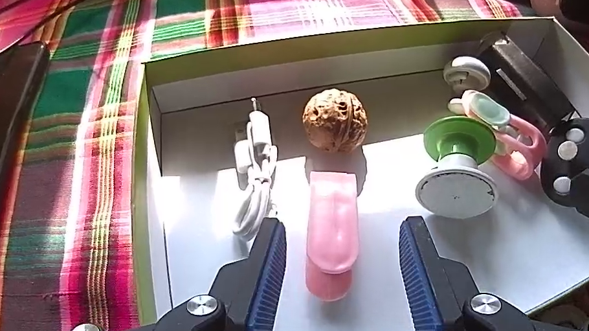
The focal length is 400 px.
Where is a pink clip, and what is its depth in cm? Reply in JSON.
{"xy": [333, 231], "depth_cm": 13.4}
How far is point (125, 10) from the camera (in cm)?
25.5
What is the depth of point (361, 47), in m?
0.201
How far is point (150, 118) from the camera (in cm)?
16.5
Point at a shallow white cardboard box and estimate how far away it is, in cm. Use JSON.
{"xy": [530, 249], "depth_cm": 16.0}
